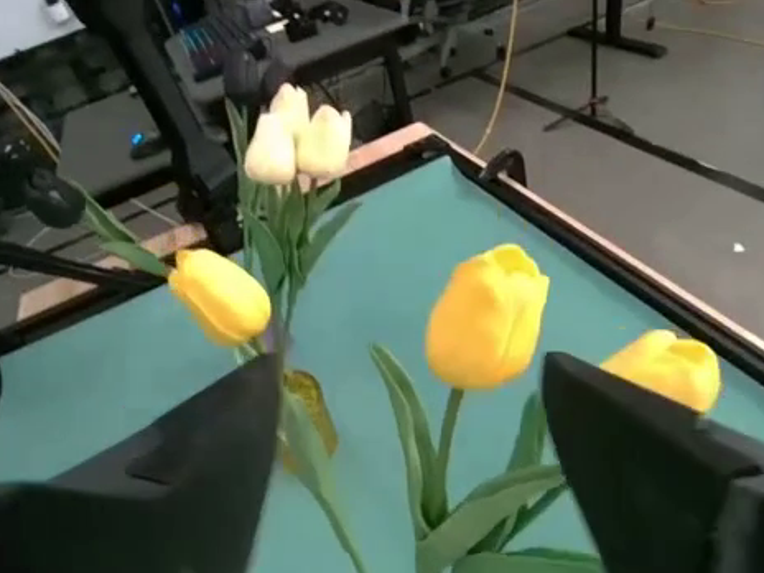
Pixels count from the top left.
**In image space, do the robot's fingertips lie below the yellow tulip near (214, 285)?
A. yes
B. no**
A.

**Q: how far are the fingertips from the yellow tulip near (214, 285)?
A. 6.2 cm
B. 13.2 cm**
B.

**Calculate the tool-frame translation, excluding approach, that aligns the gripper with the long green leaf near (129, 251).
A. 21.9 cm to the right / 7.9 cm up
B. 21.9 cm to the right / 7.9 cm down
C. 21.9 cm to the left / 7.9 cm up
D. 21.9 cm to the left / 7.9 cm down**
D.

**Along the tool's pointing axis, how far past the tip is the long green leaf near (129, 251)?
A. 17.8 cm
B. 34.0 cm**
B.

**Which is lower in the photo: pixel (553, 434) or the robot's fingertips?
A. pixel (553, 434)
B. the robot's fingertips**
A.

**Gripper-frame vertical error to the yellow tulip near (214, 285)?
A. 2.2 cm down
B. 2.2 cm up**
A.

